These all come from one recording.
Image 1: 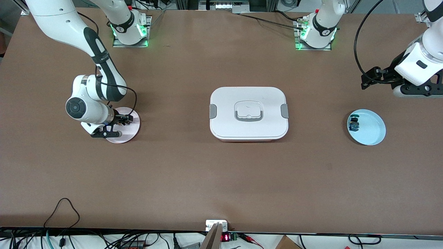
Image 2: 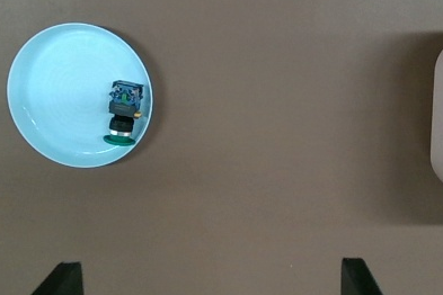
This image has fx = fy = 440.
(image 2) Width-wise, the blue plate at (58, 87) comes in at 7.4 in.
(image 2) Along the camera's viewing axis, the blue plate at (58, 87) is 22.2 in out.
